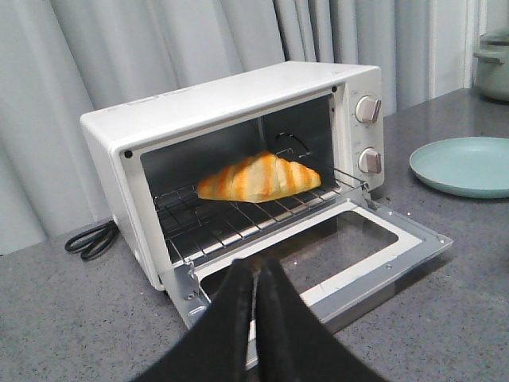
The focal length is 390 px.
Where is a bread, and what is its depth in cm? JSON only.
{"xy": [264, 177], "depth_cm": 46.2}
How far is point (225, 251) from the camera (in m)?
0.460
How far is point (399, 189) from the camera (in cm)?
61.4
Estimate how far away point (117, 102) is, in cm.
64.4
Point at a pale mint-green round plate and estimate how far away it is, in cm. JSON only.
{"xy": [469, 167], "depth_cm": 63.6}
